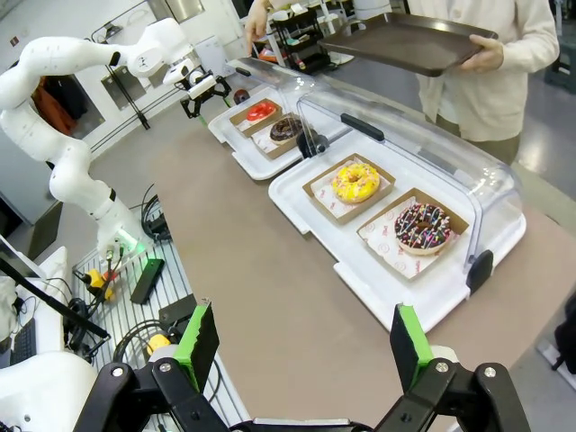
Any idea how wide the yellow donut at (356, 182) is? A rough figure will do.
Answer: 0.09 m
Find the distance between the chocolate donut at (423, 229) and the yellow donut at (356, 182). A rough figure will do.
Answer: 0.18 m
